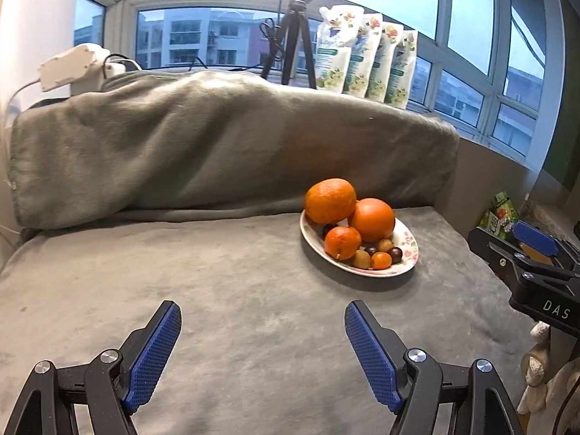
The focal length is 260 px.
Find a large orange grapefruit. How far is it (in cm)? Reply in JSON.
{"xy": [331, 198], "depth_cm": 31.4}
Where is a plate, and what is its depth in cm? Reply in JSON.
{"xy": [403, 239], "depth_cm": 35.0}
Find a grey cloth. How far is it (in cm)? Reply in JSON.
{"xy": [206, 145], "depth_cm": 32.3}
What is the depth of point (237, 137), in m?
0.326
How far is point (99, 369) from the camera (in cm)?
6.3
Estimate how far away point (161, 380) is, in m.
0.185
